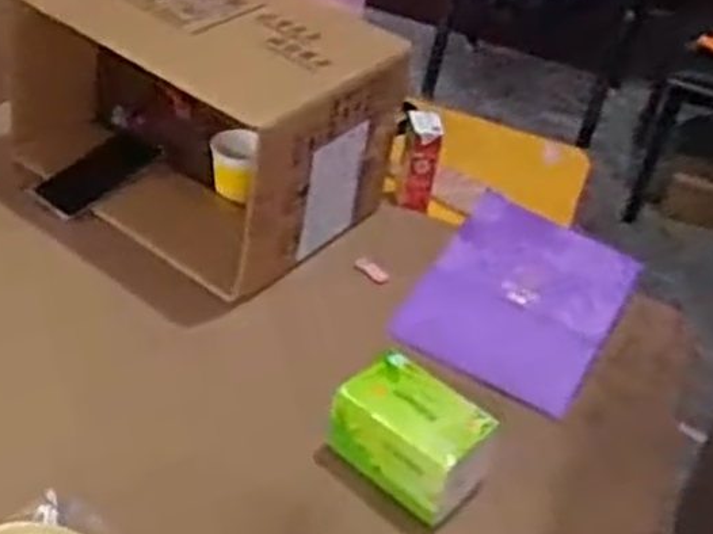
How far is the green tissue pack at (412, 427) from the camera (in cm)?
92.5
